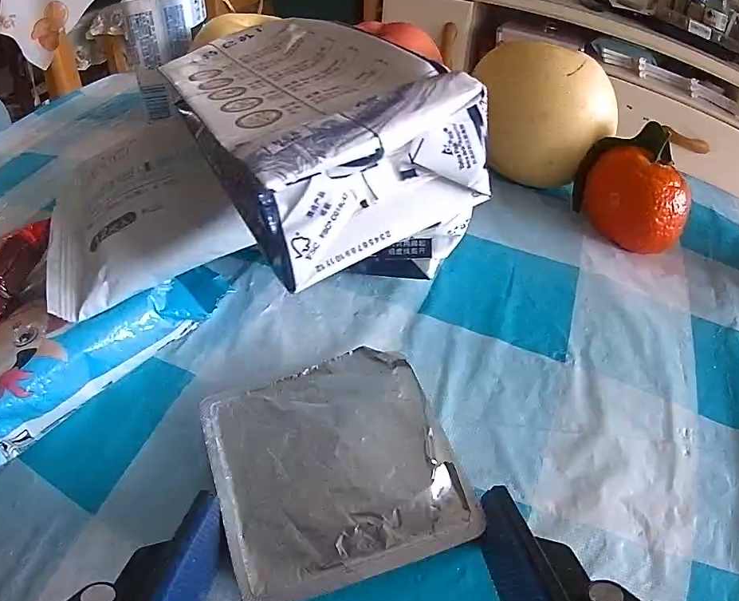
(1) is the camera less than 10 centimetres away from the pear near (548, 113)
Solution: No.
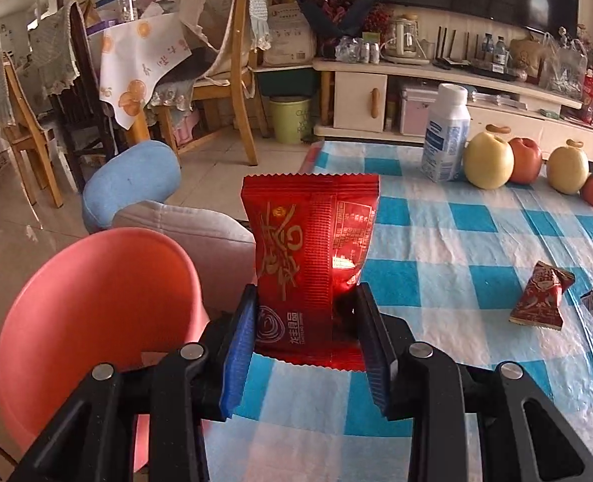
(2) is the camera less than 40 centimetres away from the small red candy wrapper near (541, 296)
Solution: Yes.
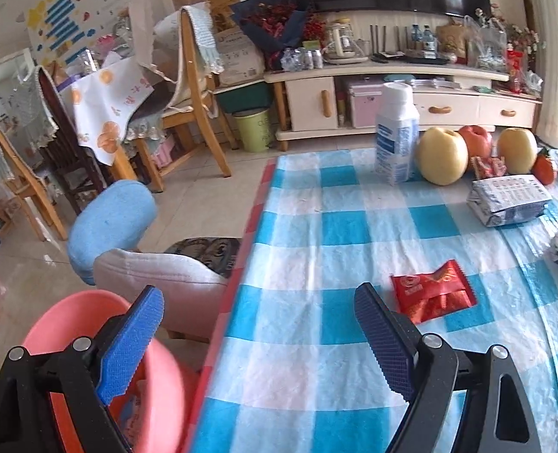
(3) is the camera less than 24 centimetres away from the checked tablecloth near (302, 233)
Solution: No.
